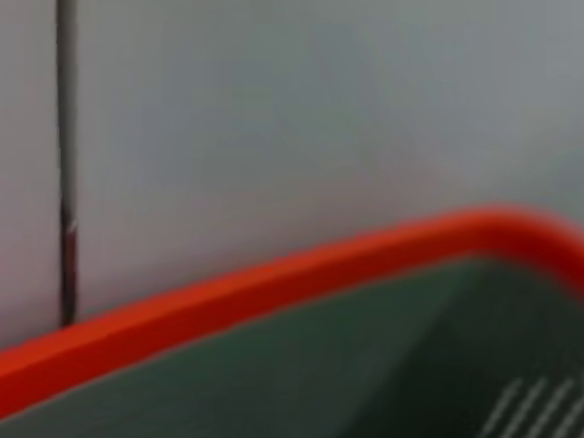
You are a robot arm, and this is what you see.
[request] Is the point at (552, 390) or the point at (258, 218) the nearer one?
[reply] the point at (258, 218)
[request] What's the depth to the point at (451, 399)?
[reply] about 0.423 m
[request] farther from camera: the point at (43, 412) than the point at (560, 12)?
[reply] no
